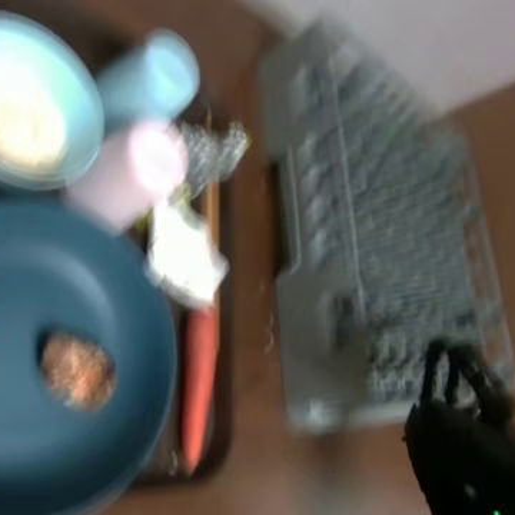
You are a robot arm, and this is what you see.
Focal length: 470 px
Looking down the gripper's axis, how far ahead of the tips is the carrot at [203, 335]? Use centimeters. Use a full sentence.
Depth-wise, along the approach, the carrot at [203, 335] lies in front of the fingers by 26.9 centimeters.
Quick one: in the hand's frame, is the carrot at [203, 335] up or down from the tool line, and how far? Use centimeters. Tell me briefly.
Shift 17.0 centimeters down.
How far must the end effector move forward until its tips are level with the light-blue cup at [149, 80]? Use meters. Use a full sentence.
In the pointing direction, the distance still to close between the jaws and the light-blue cup at [149, 80] is 0.317 meters.
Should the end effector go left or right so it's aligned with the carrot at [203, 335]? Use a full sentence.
From the hand's current position, the carrot at [203, 335] is to the right.
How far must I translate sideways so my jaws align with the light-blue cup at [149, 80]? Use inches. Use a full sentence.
To be in line with the light-blue cup at [149, 80], the fingertips should slide 1.3 inches left.
